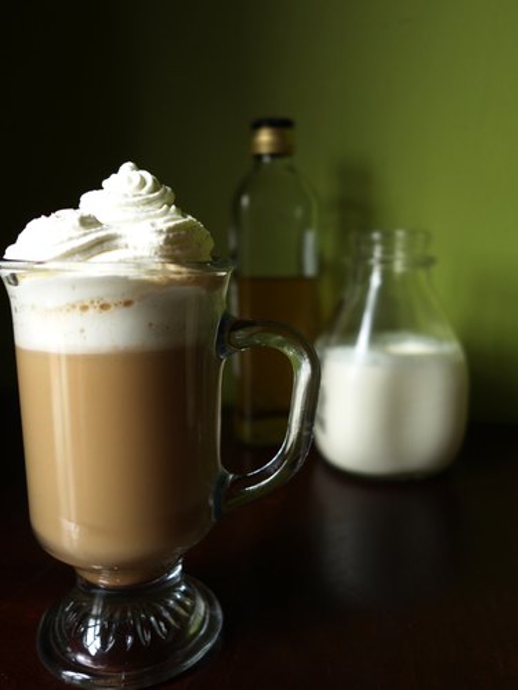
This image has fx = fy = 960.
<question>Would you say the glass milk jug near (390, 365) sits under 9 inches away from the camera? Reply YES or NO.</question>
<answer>NO.</answer>
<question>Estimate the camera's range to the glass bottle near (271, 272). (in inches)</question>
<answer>24.0 inches.</answer>
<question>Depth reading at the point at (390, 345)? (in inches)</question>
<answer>22.0 inches.</answer>
